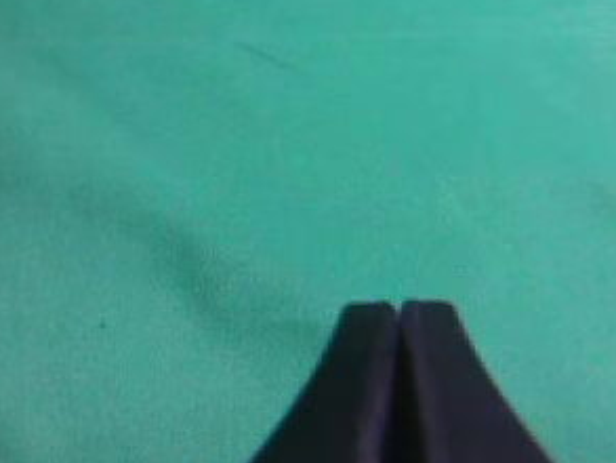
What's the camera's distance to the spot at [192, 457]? In this image, the depth of the spot at [192, 457] is roughly 26.6 centimetres.
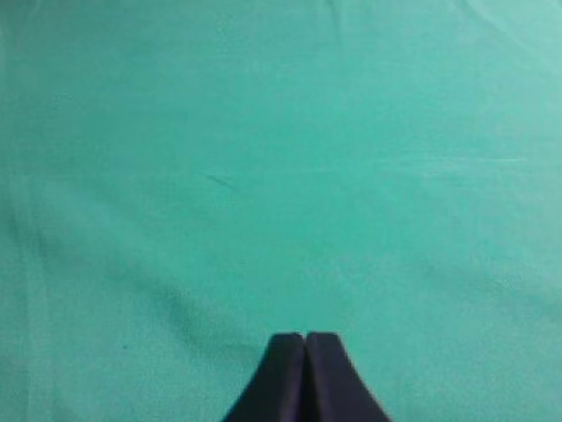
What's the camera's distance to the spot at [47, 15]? In this image, the depth of the spot at [47, 15] is roughly 57.2 centimetres.
